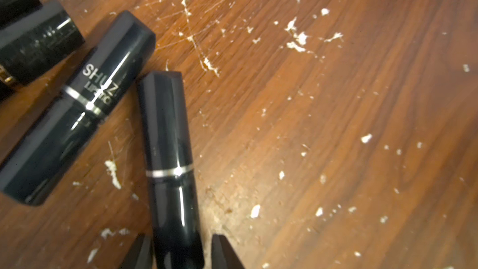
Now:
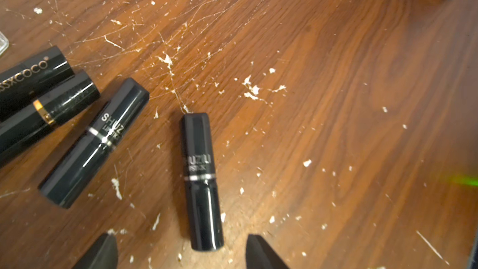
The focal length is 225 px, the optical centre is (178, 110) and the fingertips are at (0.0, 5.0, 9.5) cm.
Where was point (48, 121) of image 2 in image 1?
[4, 79]
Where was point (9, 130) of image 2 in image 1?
out of view
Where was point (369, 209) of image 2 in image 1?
[439, 196]
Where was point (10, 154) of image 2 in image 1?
out of view
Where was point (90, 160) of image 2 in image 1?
[70, 135]
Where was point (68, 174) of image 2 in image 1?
[36, 157]
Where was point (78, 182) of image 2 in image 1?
[54, 168]
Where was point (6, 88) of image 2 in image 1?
out of view
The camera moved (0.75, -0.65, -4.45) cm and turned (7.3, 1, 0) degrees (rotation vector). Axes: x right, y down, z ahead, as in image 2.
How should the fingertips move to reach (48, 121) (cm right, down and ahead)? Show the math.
Match in image 1: (4, 79)
Lens distortion: small
With the camera's turn undone = (4, 79) rotated by (-7.3, -1, 0) degrees = (-1, 108)
Parallax in x = -1 − 48 = -49 px
Pixels from centre = -1 − 178 = -179 px
Depth = (focal length × move right − pixels from centre × move ahead) / parallax = (225 × 0.75 − (-179) × (-4.45)) / (-49) = (168.75 − 796.55) / (-49) = -627.8 / (-49) = 12.8 cm
Right of the camera = (x − centre x) × depth / focal length = (48 − 178) × 12.8 / 225 = -7.4 cm
Down from the camera = (y − centre y) × depth / focal length = (121 − 110) × 12.8 / 225 = 0.6 cm
From the fingertips = (right, down, depth) − fingertips = (-7.4, 0.6, 12.8) − (0.0, 5.0, 9.5) = (-7.4, -4.4, 3.3) cm
Between the fingers? no
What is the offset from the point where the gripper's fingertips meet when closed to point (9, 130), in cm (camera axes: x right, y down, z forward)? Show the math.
Match in image 1: out of view, so can't triangulate
Depth ≈ 11.8 cm
Right of the camera ≈ -8.8 cm
Down from the camera ≈ 0.9 cm
From the fingertips = (right, down, depth) − fingertips = (-8.8, 0.9, 11.8) − (0.0, 5.0, 9.5) = (-8.8, -4.1, 2.3) cm
Between the fingers? no
